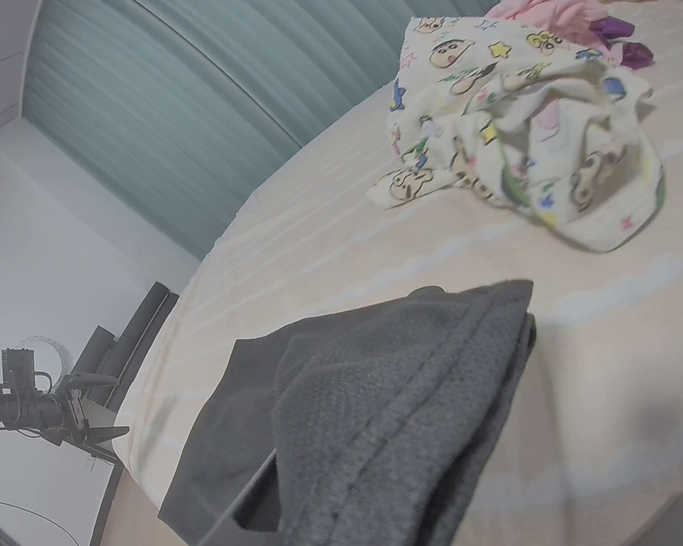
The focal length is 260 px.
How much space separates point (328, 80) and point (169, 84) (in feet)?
3.394

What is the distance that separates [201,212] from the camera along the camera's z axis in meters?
2.001

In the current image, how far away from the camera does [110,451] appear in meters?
1.324

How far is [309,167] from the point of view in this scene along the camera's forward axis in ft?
2.439

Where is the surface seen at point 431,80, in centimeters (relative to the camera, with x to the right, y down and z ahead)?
(10.1, -21.2, 24.3)

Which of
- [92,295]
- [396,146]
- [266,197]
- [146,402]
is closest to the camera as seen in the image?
[396,146]

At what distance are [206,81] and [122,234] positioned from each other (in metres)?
1.531

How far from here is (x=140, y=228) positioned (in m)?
2.008

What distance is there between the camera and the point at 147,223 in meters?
2.074

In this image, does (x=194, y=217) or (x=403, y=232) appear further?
(x=194, y=217)

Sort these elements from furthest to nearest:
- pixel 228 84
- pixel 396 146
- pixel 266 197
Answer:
pixel 228 84 → pixel 266 197 → pixel 396 146

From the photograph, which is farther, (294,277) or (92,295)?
(92,295)

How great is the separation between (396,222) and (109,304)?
106.71 inches

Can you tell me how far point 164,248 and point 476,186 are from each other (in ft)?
8.781

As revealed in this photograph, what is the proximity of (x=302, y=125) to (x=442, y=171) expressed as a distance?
1515 mm

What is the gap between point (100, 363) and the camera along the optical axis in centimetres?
140.6

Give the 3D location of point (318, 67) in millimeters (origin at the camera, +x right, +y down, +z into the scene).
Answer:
(-101, -1133, 1220)

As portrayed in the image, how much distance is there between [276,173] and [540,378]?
135.7cm

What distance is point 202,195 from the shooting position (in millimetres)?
1881

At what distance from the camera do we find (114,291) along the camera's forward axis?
188.9 cm

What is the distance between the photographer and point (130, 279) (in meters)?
2.020

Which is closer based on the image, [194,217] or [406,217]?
[406,217]

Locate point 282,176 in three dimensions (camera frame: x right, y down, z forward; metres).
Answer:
(-0.240, -0.403, 1.029)
